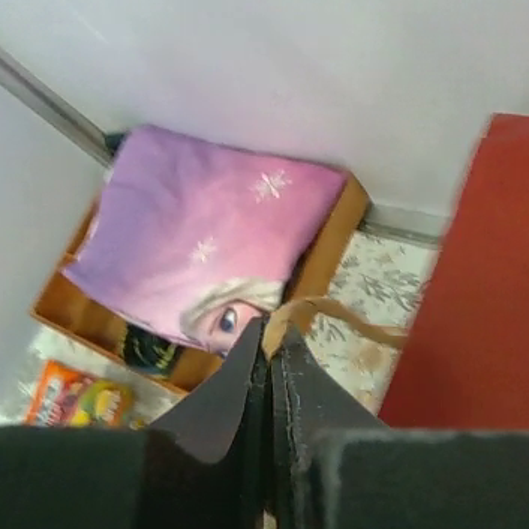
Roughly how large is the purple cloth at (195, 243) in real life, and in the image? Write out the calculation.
Physical size ≈ 20.8 cm
Endpoints: (155, 331), (239, 151)
Size in pixels = √((239 − 155)² + (331 − 151)²) = 199 px
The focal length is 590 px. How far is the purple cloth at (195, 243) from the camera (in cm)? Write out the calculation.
Distance = focal length × physical size ÷ size in pixels = 590 × 20.8 ÷ 199 = 61.7 cm
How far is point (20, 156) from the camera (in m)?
0.734
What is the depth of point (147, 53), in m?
0.528
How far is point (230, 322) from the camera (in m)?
0.505
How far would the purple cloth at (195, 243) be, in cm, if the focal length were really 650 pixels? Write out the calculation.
Distance = focal length × physical size ÷ size in pixels = 650 × 20.8 ÷ 199 = 67.9 cm
